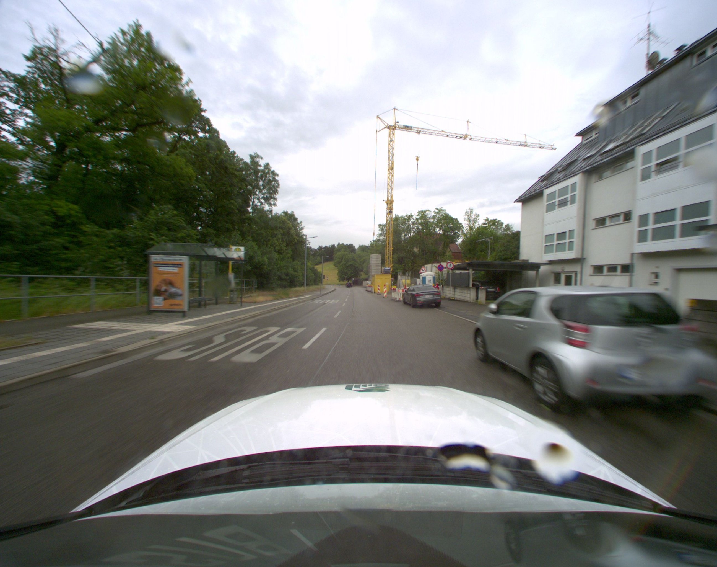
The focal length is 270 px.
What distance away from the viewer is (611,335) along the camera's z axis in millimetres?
2960

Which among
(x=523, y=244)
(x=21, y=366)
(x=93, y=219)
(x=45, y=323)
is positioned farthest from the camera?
(x=523, y=244)

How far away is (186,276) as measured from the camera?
32.3ft

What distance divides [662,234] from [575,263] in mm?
5402

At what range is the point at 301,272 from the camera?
148 feet

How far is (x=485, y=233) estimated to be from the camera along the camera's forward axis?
5905cm

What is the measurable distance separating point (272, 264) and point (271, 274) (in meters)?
1.97

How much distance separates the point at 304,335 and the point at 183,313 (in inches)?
238

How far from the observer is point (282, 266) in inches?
1320

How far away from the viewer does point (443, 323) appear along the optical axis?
9.87m

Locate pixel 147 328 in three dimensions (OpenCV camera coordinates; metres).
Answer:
(-5.94, 1.27, 7.36)

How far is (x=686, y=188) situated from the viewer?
11.1 meters

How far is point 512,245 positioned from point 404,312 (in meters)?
15.0

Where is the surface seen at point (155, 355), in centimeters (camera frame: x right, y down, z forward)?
(-442, 154, 570)

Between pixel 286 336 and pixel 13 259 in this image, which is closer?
pixel 286 336

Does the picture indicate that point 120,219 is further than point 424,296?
Yes

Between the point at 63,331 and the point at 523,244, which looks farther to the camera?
the point at 523,244

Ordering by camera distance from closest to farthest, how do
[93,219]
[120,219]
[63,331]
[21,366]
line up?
1. [21,366]
2. [63,331]
3. [93,219]
4. [120,219]

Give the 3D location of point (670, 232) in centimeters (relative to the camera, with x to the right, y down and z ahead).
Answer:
(1335, -214, 1168)

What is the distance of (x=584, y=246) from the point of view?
1618 centimetres

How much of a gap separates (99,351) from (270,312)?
322 inches

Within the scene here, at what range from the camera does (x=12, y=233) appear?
10.8m

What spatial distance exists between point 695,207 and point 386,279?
105 feet
